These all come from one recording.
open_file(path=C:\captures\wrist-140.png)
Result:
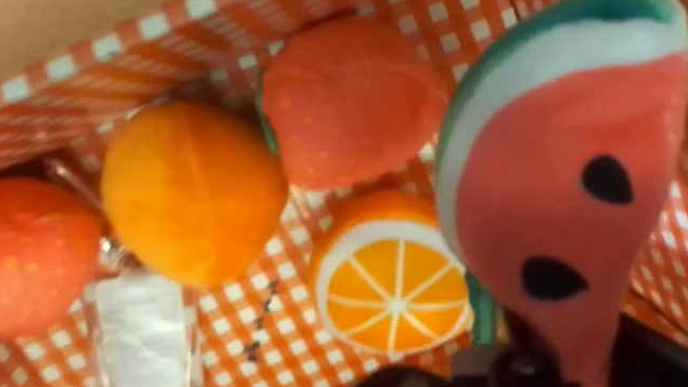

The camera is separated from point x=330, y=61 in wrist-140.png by 21.6 centimeters.
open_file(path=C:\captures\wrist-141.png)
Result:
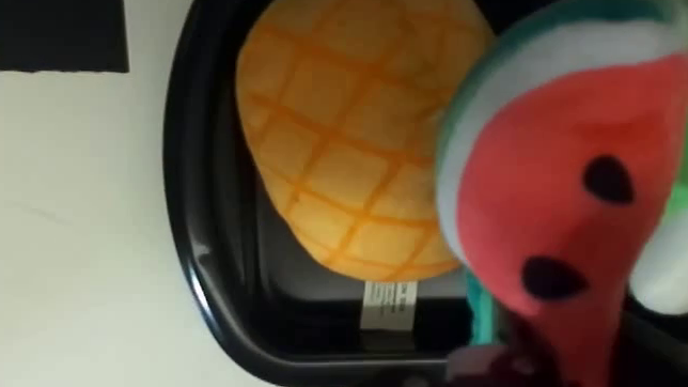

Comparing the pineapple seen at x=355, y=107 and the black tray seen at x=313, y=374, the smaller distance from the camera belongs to the pineapple.
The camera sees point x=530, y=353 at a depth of 13.0 centimeters.
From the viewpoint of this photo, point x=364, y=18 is 21.5 centimeters away.
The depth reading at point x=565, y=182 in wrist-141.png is 12.9 centimeters.
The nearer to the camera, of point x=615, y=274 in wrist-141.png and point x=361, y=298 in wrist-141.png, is point x=615, y=274 in wrist-141.png.
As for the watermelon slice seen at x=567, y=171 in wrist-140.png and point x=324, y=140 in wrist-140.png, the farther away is point x=324, y=140 in wrist-140.png.
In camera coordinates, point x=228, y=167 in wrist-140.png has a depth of 23.2 centimeters.
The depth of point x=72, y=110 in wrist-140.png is 20.8 centimeters.
